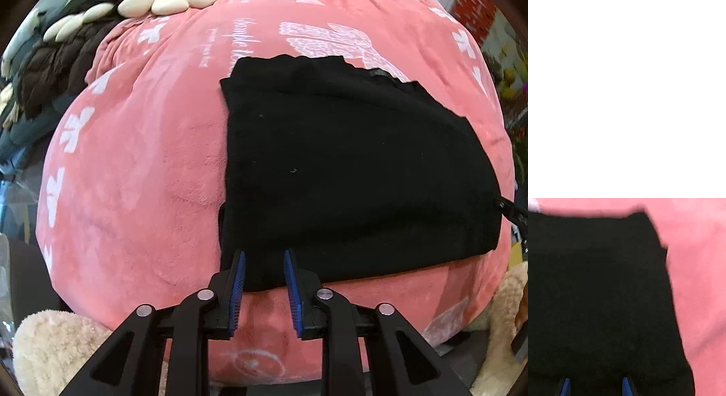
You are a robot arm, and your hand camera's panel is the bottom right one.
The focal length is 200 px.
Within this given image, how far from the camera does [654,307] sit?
0.162 meters

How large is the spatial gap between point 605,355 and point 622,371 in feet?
0.055

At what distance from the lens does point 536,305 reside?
15.2cm

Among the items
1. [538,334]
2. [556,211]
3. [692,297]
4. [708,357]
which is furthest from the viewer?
[556,211]

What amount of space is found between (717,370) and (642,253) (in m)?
0.128

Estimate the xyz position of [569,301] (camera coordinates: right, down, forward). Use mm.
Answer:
(-45, 3, 155)

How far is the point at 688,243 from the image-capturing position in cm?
24.1

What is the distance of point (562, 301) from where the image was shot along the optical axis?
15.5cm

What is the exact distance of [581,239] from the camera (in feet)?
0.626

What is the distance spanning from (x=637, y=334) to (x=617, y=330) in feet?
0.049

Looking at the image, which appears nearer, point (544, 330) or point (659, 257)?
point (544, 330)

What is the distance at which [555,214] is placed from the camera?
0.216 metres

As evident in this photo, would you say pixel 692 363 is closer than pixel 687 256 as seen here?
Yes

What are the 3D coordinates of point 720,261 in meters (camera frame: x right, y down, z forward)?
(0.118, -0.048, 0.230)

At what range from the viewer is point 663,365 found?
5.52 inches

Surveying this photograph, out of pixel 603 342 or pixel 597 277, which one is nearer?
pixel 603 342

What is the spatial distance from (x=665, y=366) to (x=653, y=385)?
0.017 meters

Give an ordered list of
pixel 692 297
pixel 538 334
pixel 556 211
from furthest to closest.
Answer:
pixel 556 211 → pixel 692 297 → pixel 538 334

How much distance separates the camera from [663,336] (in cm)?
15.2

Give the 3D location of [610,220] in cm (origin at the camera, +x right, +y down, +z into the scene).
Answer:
(-1.6, -8.6, 21.4)

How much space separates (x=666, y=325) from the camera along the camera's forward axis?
0.514 feet

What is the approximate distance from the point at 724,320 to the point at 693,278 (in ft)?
0.178
